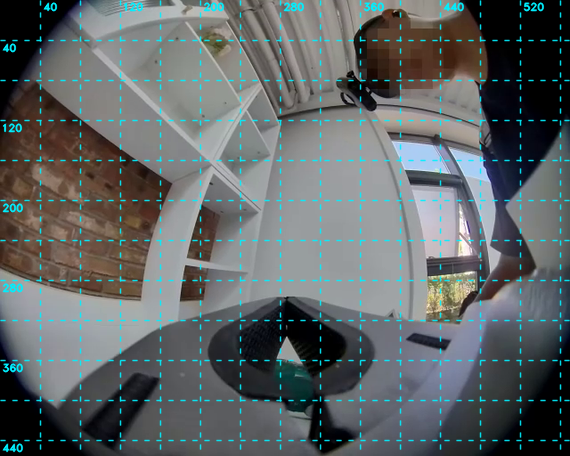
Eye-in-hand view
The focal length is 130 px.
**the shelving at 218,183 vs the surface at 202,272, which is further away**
the surface at 202,272

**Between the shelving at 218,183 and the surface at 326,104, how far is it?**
170.8 cm

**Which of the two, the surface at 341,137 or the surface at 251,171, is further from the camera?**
the surface at 341,137

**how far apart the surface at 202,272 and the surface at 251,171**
60.8 cm

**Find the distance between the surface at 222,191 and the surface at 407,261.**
98.6 cm

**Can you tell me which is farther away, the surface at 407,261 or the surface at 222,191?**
the surface at 407,261

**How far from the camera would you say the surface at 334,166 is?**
96.6 cm

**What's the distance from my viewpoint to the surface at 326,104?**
122.4 cm

